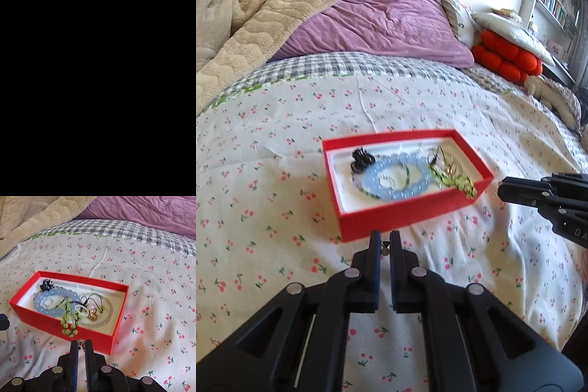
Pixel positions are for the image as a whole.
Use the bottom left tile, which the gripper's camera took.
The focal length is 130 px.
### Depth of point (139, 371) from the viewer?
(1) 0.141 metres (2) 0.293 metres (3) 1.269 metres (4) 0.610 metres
1

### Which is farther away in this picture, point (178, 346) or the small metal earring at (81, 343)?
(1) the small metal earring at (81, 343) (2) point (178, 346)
2

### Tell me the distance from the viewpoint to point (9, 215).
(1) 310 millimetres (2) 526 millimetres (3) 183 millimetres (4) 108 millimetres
2

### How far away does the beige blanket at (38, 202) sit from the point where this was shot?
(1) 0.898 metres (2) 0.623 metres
2

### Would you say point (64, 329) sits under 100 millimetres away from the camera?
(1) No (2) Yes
1

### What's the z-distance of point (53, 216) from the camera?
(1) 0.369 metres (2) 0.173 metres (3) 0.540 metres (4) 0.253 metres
3

